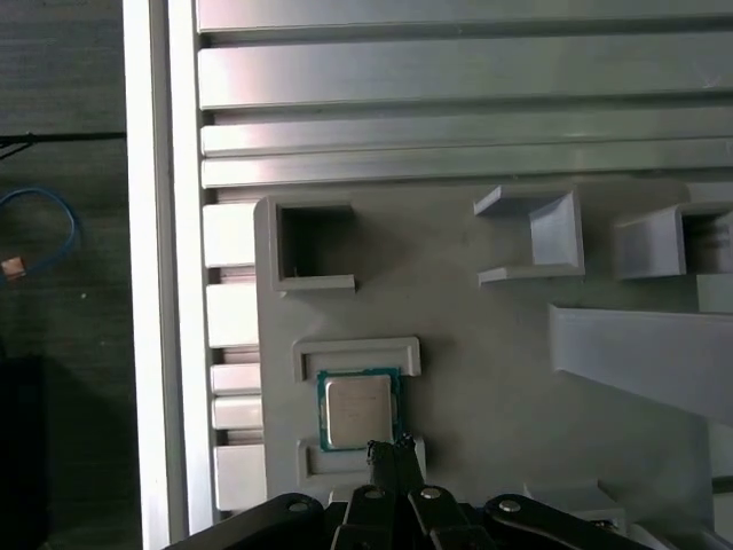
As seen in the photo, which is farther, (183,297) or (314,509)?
(183,297)

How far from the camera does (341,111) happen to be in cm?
23.1

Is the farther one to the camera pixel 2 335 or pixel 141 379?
pixel 2 335

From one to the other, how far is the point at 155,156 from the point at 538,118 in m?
0.196

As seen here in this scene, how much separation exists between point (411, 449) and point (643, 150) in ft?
0.642

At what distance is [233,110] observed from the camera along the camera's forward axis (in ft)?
0.751

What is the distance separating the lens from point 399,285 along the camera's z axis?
0.721 ft

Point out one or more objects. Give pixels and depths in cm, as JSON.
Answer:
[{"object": "grey tray", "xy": [481, 379], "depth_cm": 22.0}]

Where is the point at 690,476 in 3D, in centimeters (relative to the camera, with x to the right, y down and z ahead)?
(16.0, 9.7, 22.2)

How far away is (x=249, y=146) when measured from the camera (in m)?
0.228

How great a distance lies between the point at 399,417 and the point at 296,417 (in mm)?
49

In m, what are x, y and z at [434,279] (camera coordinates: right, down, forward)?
(0.033, -0.001, 0.220)

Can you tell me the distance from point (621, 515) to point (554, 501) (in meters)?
0.027

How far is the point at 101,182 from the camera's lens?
1076 millimetres

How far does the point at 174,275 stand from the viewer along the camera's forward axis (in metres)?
0.227

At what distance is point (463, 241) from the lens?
0.726ft

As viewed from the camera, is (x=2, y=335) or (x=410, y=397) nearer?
(x=410, y=397)

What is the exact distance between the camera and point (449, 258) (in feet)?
0.725
